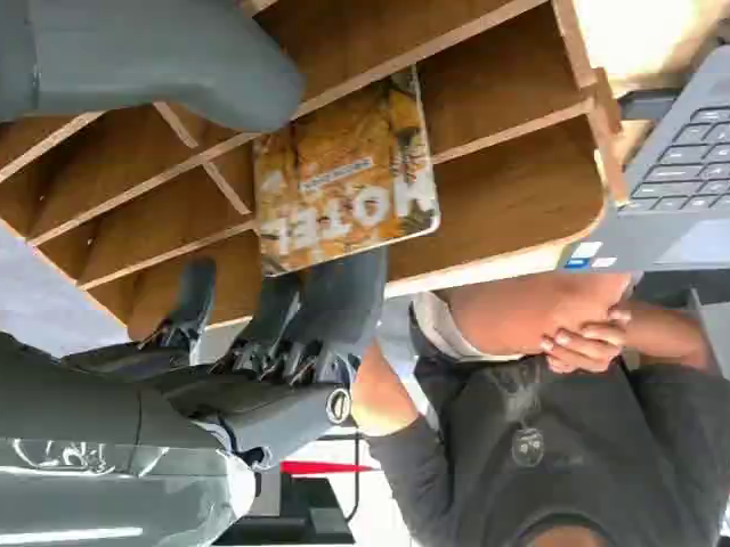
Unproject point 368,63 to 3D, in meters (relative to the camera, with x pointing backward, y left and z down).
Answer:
(-0.124, -0.001, -0.053)

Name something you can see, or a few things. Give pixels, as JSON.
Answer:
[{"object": "orange printed card", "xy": [343, 177]}]

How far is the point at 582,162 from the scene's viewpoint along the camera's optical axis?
14.9cm

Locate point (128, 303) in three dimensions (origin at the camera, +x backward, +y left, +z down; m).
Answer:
(-0.220, 0.110, 0.014)

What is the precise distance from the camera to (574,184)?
0.147m

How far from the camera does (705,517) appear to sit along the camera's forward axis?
0.683 metres

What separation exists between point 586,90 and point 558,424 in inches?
27.99

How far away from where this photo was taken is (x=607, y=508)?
67.7cm

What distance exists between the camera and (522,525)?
0.675 meters

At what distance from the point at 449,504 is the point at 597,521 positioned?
0.191 m

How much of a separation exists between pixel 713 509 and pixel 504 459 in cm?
26.8

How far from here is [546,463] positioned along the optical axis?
71.4 centimetres

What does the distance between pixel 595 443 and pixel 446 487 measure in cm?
22.0

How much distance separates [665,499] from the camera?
689mm

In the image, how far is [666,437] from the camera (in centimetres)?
72.4
